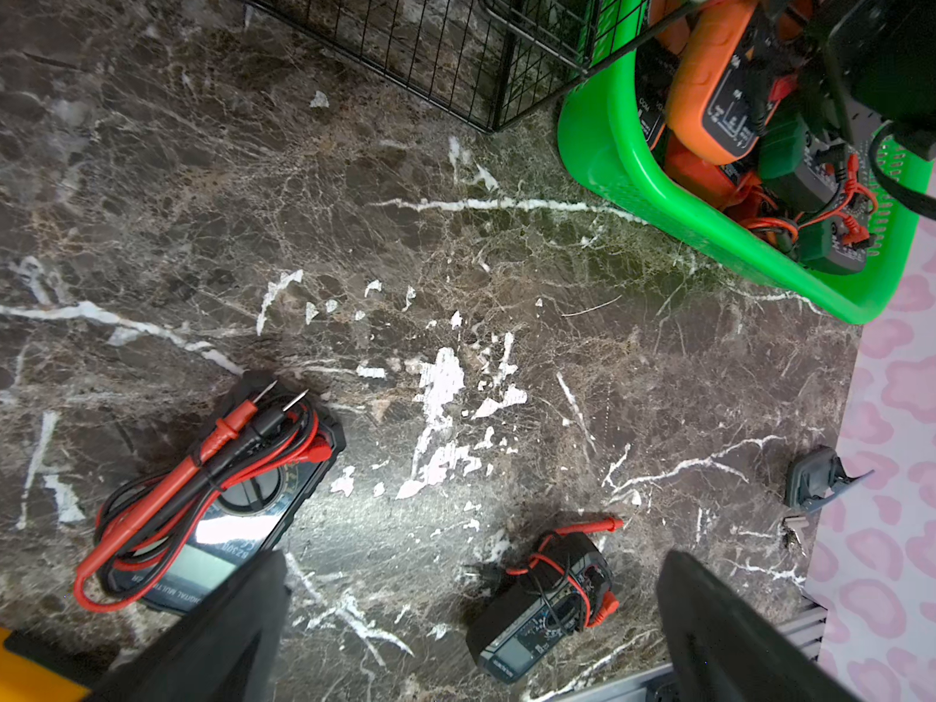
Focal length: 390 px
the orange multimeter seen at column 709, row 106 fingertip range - 25.3 cm
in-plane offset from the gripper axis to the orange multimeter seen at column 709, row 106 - right: 13.2 cm, up: 10.3 cm
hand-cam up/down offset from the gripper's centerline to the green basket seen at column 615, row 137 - up: 8.8 cm
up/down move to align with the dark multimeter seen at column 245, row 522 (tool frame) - down: 8.2 cm
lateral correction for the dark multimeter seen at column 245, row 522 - left: 11.9 cm
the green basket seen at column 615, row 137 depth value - 20.4 cm
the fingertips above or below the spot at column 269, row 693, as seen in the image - above
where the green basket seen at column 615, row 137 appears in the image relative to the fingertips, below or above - above
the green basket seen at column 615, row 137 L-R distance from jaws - right: 7.5 cm
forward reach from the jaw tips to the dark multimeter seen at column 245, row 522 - 8.5 cm
